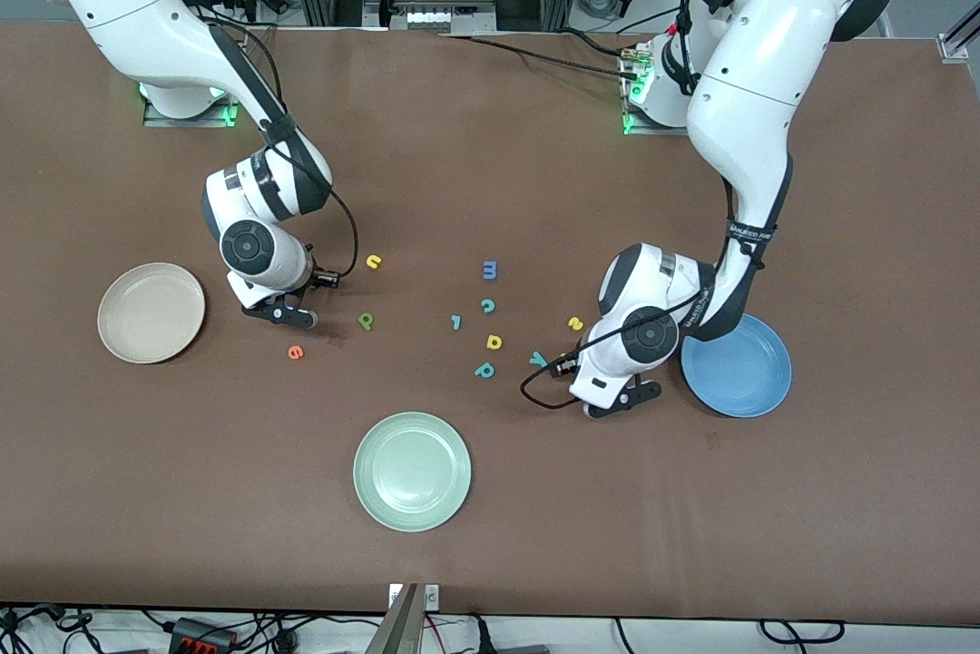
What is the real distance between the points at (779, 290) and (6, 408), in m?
1.454
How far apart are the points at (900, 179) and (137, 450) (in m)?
1.585
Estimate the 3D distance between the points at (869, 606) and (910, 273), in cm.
62.9
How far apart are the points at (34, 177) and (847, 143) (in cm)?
170.2
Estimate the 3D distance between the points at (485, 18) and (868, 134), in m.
1.419
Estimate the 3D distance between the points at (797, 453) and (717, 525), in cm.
20.0
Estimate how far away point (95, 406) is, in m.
1.068
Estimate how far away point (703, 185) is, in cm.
121.4
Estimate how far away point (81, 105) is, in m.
1.283
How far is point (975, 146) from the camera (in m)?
1.246
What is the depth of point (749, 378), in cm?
108.0
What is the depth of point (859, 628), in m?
0.954
